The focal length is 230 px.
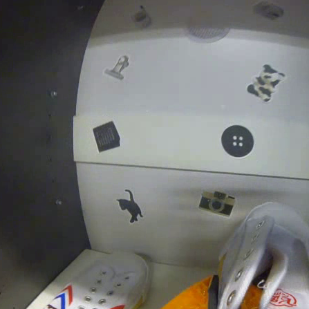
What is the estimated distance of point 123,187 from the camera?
30.0cm

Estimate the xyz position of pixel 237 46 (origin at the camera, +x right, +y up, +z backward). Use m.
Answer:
(0.087, 0.158, -0.239)

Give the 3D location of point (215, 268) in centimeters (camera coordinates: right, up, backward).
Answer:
(7.5, -18.1, -26.9)

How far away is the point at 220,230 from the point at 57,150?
24.5cm

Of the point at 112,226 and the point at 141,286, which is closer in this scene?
the point at 141,286

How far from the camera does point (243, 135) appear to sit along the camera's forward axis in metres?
0.244

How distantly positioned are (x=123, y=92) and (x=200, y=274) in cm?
29.4

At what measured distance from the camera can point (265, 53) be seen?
0.229 meters

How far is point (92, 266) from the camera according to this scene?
0.253m

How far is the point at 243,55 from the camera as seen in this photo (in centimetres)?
23.8

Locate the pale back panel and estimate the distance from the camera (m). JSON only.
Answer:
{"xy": [202, 135], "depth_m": 0.259}

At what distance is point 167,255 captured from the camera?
294 millimetres

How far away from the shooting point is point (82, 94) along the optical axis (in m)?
0.308

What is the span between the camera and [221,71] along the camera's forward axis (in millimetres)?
248

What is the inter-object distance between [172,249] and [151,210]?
0.072m

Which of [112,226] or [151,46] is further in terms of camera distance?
[112,226]

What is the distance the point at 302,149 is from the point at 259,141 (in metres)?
0.053
